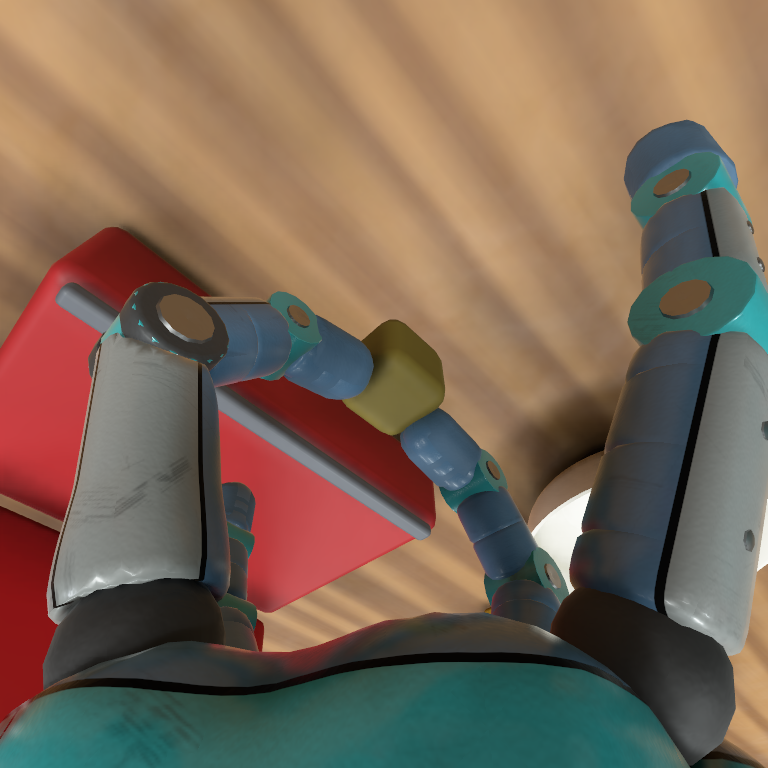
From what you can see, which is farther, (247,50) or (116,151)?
(116,151)

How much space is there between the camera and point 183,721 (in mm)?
33

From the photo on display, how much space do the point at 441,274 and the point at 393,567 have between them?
25.6 cm

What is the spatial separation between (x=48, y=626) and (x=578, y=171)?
0.32 metres

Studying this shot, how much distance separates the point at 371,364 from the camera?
0.11 m

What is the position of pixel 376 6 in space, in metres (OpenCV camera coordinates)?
(-0.003, -0.129, 0.157)

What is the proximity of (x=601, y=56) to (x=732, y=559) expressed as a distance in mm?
185

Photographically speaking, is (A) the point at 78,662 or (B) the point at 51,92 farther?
(B) the point at 51,92

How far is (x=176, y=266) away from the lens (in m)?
0.22

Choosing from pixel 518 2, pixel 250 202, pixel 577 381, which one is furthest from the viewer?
pixel 577 381

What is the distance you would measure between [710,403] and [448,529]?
310mm

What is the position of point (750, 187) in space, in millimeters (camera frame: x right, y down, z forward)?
(152, -81, 189)

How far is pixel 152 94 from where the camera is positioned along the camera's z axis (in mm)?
174

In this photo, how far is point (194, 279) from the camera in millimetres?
220

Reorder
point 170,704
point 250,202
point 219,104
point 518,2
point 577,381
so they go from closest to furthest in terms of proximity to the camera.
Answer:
point 170,704, point 518,2, point 219,104, point 250,202, point 577,381

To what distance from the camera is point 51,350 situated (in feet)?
0.61

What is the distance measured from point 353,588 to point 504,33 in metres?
0.39

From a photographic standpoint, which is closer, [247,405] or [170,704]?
[170,704]

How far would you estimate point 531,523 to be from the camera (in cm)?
27.4

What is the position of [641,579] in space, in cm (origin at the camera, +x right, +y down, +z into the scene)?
(2.4, 1.8, 4.3)

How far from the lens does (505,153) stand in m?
0.18

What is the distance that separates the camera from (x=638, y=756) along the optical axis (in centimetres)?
2.9

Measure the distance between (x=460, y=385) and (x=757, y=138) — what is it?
0.528ft
